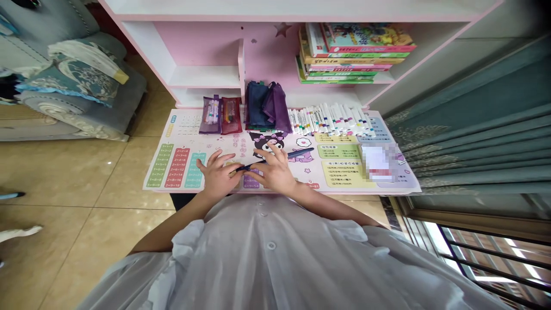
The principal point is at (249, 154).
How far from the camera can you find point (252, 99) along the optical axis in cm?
46.7

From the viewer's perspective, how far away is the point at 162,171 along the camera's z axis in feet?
1.36

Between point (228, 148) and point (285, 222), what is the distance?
32.0 centimetres

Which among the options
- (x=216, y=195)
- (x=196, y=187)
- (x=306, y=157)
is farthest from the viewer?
(x=306, y=157)

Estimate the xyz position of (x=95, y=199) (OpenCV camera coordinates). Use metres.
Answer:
(-1.182, 0.460, 1.022)

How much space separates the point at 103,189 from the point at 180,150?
3.840 feet

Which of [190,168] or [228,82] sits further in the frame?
[228,82]

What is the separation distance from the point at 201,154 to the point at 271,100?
0.34m

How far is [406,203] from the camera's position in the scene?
1.09m

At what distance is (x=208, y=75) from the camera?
47.6 centimetres

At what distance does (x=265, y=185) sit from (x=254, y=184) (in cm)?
10.4

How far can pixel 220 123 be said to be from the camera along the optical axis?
478 millimetres

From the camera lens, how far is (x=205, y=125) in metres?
0.47

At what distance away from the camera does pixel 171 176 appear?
0.41m

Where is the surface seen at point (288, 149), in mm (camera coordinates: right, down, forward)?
(134, -23, 454)

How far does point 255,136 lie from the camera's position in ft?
1.55

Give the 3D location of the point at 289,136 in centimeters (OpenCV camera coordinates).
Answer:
(14.6, -8.5, 47.5)

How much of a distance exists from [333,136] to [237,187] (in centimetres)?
40.5

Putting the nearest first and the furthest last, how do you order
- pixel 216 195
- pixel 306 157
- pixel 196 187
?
pixel 216 195
pixel 196 187
pixel 306 157

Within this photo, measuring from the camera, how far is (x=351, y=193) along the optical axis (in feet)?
1.31

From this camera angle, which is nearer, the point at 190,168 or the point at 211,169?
the point at 211,169

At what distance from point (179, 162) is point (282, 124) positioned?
0.39 m
